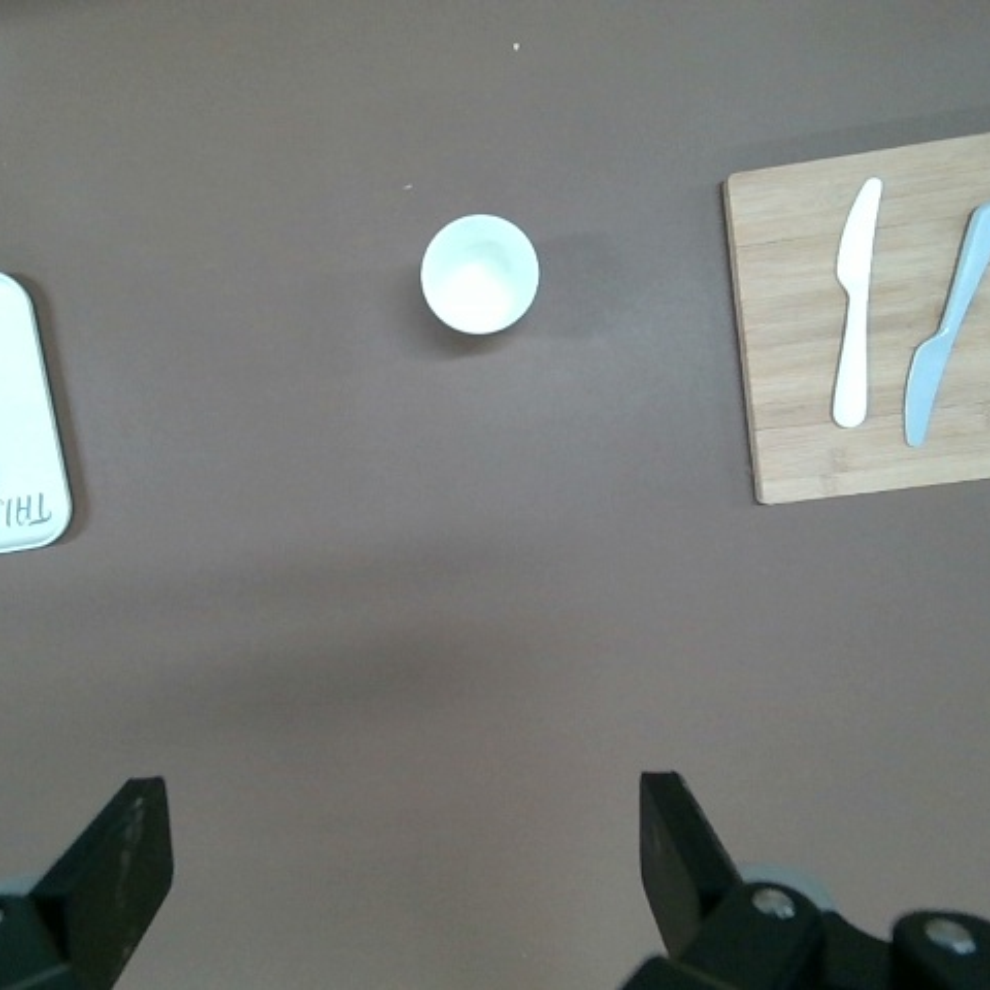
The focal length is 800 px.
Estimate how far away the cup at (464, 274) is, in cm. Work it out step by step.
Physical size ~ 7.8 cm
Opposite edges: (421, 274), (539, 274)
Size in the image = 539 - 421 = 118 px
Distance from the camera = focal length * physical size / size in the image = 800 * 7.8 / 118 = 52.9 cm
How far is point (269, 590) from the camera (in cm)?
63.1
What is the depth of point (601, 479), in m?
0.603
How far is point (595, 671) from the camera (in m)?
0.614
